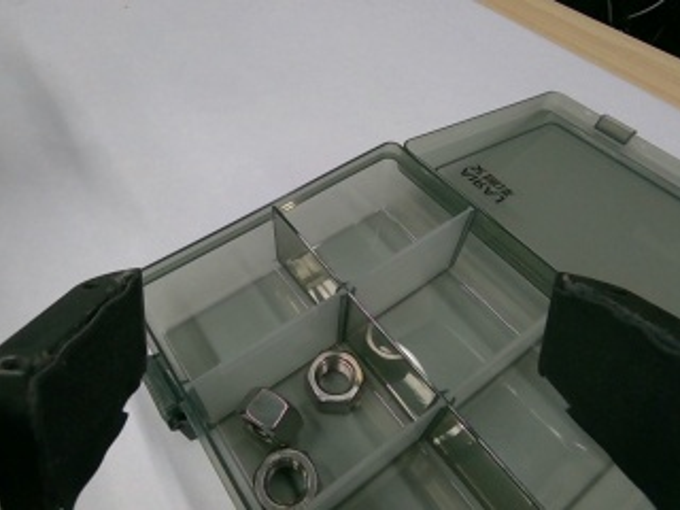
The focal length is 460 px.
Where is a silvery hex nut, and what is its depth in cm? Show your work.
Location: (273, 419)
Edges: (246, 397), (295, 437)
Size in pixels = √((295 − 246)² + (437 − 397)²) = 63 px
Real size ≈ 2.3 cm
Depth = focal length × real size / size in pixels = 460 × 2.3 / 63 = 16.8 cm
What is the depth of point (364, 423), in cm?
17.1
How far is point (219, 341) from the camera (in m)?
0.194
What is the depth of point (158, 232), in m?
0.232
